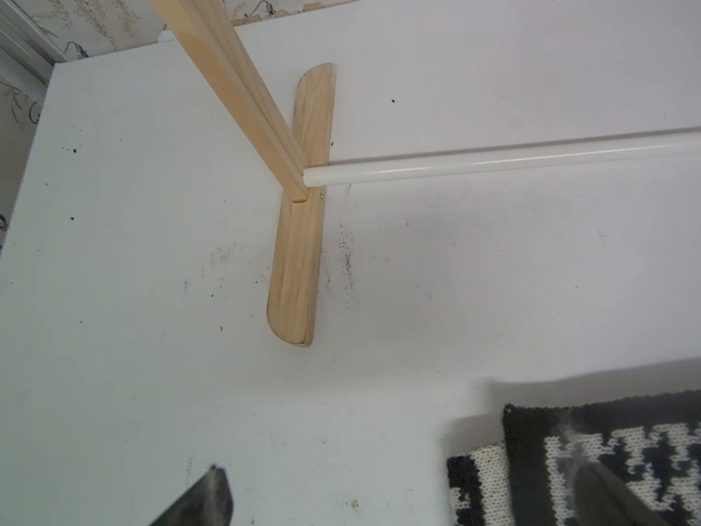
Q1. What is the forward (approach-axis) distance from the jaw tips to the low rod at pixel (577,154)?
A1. That'd be 0.22 m.

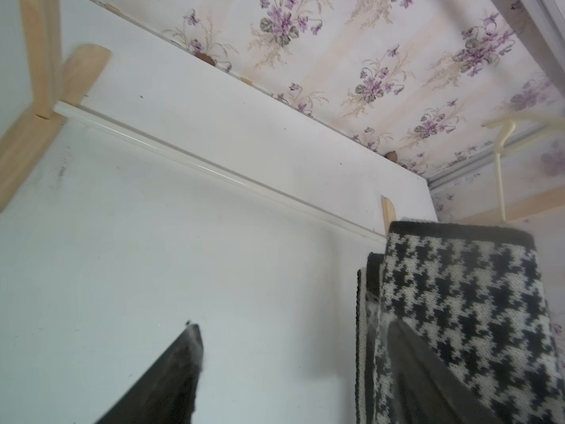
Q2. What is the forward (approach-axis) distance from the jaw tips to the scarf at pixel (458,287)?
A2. That'd be 0.11 m.

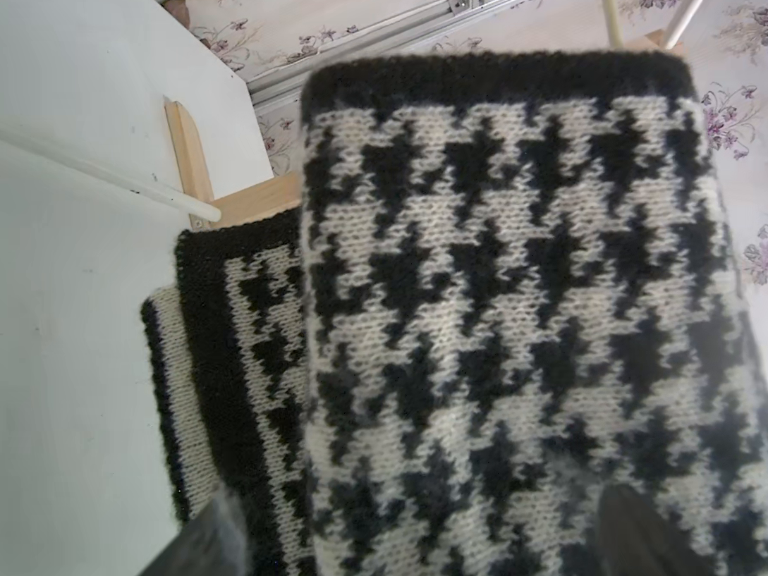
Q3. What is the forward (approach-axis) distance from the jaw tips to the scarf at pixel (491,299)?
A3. That'd be 0.03 m.

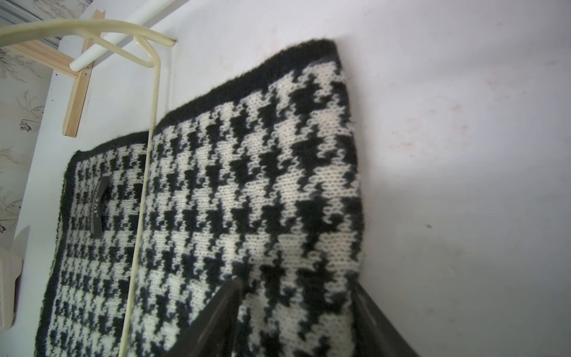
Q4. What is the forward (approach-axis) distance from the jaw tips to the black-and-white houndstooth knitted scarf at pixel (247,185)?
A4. That'd be 0.03 m.

